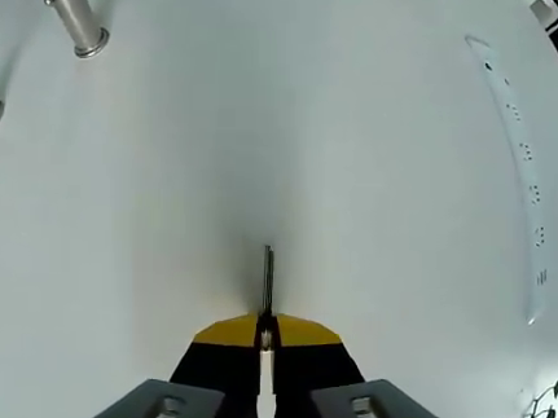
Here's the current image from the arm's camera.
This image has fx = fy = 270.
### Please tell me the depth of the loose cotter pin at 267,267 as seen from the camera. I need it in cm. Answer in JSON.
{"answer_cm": 13}

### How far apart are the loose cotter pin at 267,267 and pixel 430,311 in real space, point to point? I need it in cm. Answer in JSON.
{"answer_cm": 11}

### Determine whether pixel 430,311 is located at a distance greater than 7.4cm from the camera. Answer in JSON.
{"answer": true}

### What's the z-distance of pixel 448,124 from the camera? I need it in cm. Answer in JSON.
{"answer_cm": 17}

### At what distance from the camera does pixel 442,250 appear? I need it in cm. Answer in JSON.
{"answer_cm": 15}

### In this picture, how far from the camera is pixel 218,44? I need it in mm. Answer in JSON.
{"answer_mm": 142}

